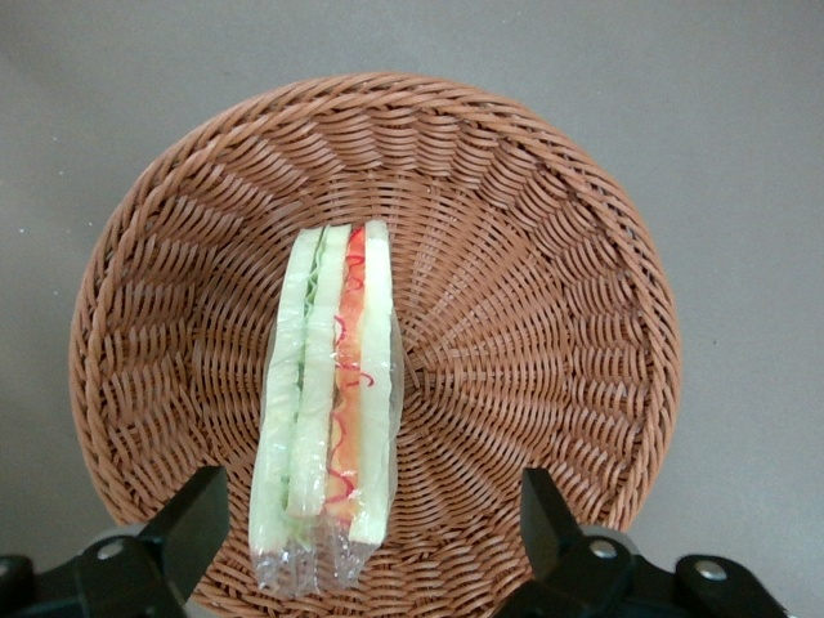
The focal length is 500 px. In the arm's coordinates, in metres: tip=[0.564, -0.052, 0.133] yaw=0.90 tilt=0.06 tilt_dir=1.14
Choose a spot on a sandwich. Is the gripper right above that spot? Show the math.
Sandwich: pixel (327, 399)
Spot straight below the gripper: (378, 446)
Offset right in the image ≈ -0.020 m
Offset up in the image ≈ 0.015 m
Image right, in the arm's axes = (cos(yaw), sin(yaw)) = (cos(0.90), sin(0.90)) = (0.622, 0.783)
Image up, in the arm's axes = (-sin(yaw), cos(yaw)) = (-0.783, 0.622)
Move = offset right × image right + offset up × image up = -0.020 × (0.622, 0.783) + 0.015 × (-0.783, 0.622) = (-0.024, -0.006) m
Target = tip + move = (0.564, -0.052) + (-0.024, -0.006) = (0.540, -0.058) m
Distance to move = √((-0.024)² + (-0.006)²) = 0.025 m
Lined up (within 0.02 m)? 0.025 ≥ 0.02, so no
